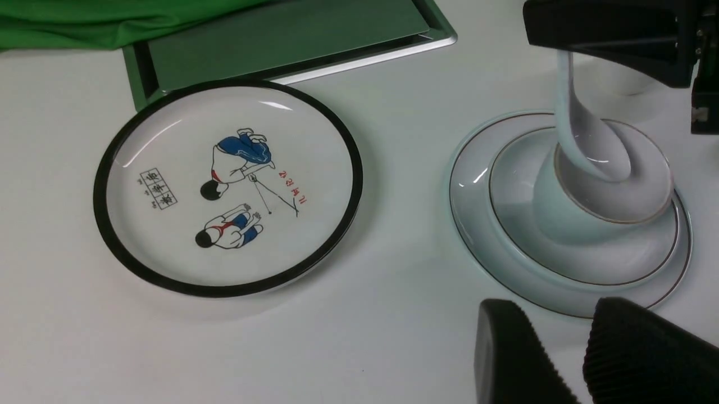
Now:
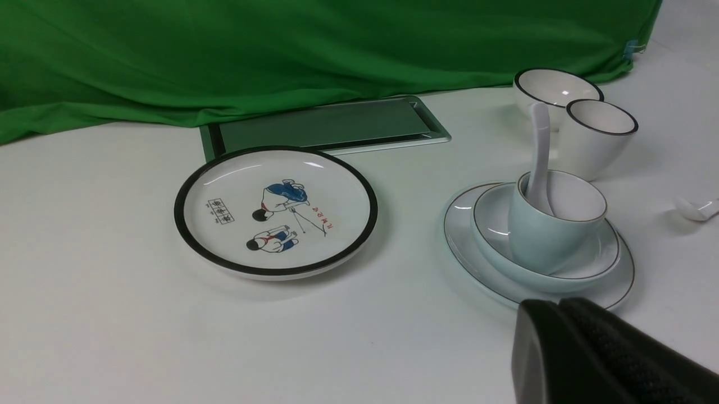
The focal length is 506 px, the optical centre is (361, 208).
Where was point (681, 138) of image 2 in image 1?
out of view
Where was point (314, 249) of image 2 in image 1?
[284, 240]
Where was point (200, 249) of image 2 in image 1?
[131, 262]
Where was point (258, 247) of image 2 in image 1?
[211, 242]
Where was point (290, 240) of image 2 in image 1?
[252, 227]
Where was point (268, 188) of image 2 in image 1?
[219, 146]
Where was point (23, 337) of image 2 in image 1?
out of view
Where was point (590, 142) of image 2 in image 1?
hidden
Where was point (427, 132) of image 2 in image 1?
[426, 30]
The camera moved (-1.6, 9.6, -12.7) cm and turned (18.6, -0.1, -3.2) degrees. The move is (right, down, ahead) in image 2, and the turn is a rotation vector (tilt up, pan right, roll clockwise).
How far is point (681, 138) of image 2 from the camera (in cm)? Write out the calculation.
In image 1: out of view, so can't triangulate
Depth by eye ≈ 69.3 cm
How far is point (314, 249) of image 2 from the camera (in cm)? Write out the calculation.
In image 1: (284, 240)
Lens distortion: small
Without the rotation = (284, 240) rotated by (-18.6, 0.1, 3.2) degrees = (272, 410)
Shift in y = 410 − 249 = 161 px
Pixels from centre = 410 − 208 = 202 px
Depth = (focal length × move down − pixels from centre × move ahead) / shift = (506 × 9.6 − 202 × (-12.7)) / 161 = (4857.6 − (-2565.4)) / 161 = 7423 / 161 = 46.1 cm
